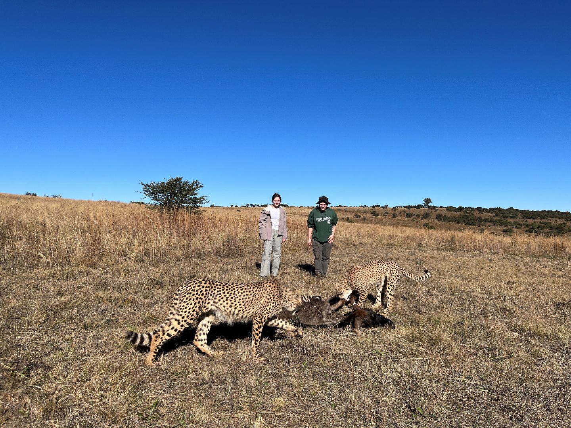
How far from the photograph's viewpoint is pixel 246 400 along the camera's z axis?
290 cm

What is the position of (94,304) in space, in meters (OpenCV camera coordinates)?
(-3.31, 1.57, 5.13)

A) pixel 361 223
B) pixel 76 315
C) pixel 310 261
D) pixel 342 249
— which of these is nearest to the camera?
pixel 76 315

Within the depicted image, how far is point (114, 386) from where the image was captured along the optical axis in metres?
2.88

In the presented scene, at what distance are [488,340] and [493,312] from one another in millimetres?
1648

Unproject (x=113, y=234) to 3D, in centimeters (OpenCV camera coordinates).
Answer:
(-529, 62, 909)

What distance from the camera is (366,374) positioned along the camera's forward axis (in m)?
3.40

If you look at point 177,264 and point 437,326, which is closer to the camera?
point 437,326

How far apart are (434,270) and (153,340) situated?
9191mm

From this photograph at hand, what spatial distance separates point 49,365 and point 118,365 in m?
0.73

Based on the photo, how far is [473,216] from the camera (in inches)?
1885

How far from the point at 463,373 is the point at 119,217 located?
11386mm

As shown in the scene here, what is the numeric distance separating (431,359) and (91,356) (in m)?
4.14

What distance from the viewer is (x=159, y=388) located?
9.86 feet

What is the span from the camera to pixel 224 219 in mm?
14414

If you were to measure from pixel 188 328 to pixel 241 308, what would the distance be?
125 centimetres

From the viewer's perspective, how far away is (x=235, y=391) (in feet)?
10.1

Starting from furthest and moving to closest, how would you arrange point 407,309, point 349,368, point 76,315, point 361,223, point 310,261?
point 361,223 > point 310,261 > point 407,309 > point 76,315 > point 349,368

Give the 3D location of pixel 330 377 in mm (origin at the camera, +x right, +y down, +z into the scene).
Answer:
(517, 1864, 3365)

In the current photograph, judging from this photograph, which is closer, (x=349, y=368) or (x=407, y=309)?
(x=349, y=368)

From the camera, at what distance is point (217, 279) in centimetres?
728

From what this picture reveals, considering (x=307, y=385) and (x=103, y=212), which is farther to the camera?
(x=103, y=212)

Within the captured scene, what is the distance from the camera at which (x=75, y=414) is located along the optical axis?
2537 mm
